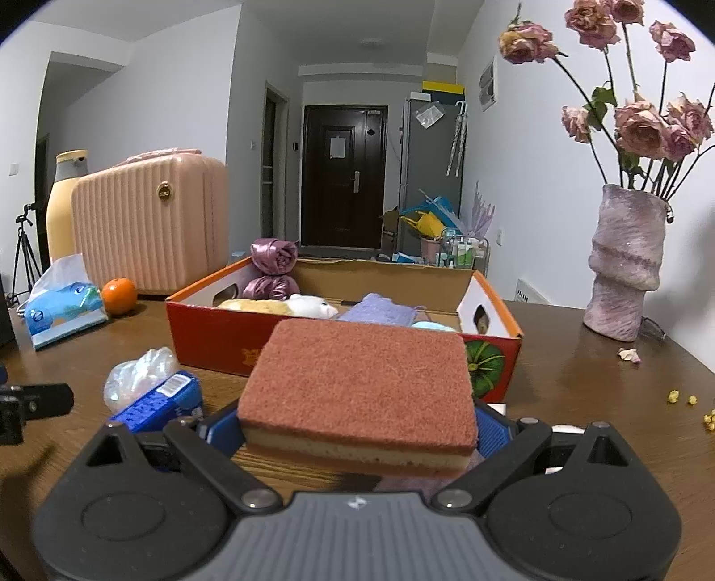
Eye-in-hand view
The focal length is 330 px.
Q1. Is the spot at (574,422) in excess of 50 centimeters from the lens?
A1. no

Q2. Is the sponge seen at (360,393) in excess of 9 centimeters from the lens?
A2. yes

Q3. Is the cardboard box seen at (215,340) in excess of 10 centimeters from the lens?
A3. yes

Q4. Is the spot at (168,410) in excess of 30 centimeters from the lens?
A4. no

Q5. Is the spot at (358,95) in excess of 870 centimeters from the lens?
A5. no

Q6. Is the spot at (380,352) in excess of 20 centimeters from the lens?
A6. no

